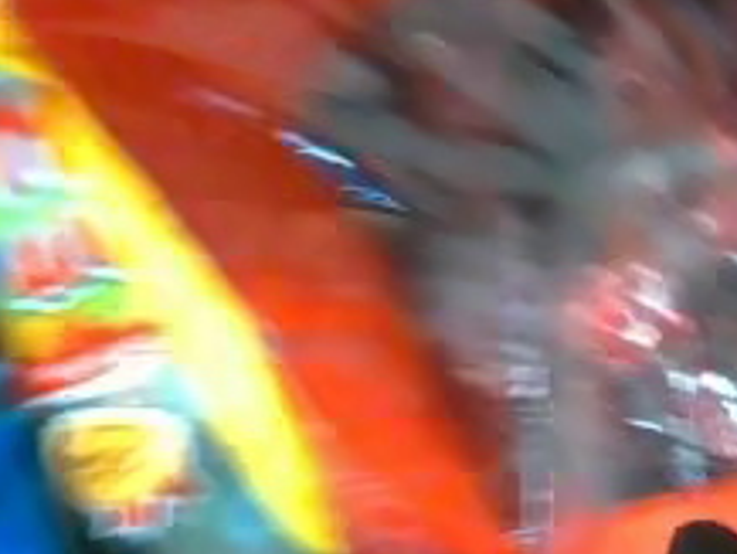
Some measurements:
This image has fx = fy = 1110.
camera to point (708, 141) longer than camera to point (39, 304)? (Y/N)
N

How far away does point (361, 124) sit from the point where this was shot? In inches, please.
Roughly 5.2 inches.

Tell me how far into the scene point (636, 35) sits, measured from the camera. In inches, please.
About 5.5 inches.

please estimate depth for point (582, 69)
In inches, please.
About 5.4 inches.

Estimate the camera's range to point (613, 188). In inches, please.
Depth: 5.5 inches.

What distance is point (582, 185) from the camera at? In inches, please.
I'd estimate 5.5 inches.

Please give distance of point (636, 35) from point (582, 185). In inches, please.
Roughly 0.8 inches in a straight line.

